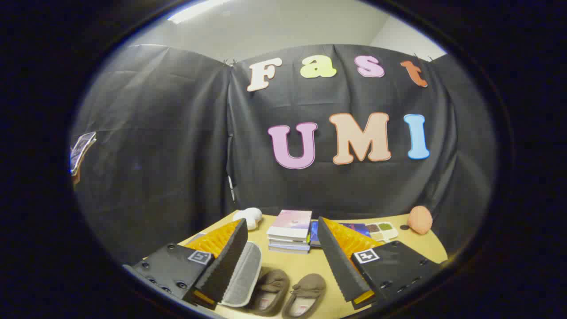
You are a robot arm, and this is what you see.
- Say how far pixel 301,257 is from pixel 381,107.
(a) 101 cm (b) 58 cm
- a
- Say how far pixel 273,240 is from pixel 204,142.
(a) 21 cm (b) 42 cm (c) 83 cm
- c
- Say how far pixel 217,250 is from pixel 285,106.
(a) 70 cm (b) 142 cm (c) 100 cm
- c
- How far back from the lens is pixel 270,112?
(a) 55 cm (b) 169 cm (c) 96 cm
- c
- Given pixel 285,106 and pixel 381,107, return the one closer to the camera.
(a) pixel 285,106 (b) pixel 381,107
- b
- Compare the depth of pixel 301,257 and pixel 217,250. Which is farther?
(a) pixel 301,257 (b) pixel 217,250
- a
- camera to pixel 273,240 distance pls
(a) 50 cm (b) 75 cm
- a
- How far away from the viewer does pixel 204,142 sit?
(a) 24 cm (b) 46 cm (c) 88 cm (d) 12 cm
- c
